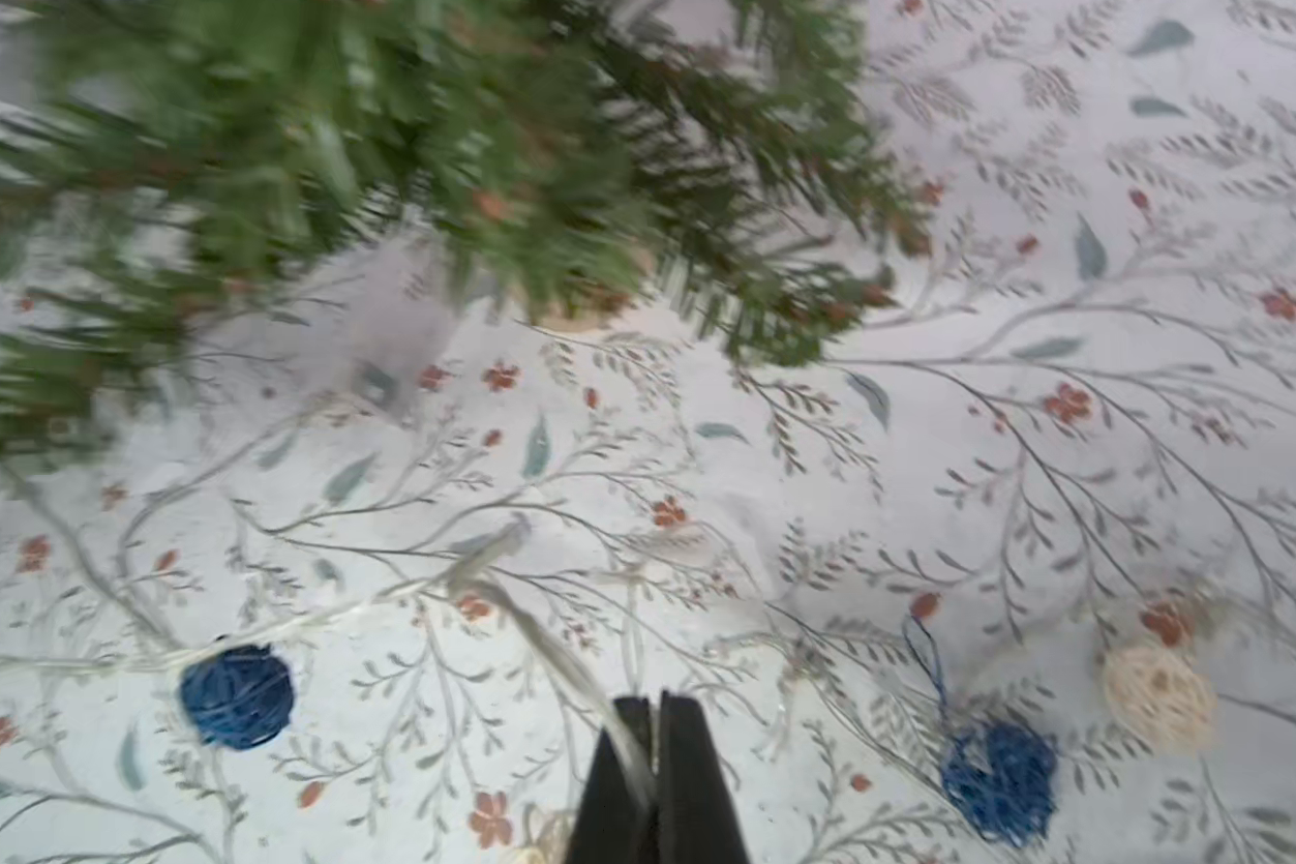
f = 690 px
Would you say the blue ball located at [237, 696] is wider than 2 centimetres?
Yes
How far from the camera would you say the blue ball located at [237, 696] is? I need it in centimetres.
Roughly 29.6 centimetres.
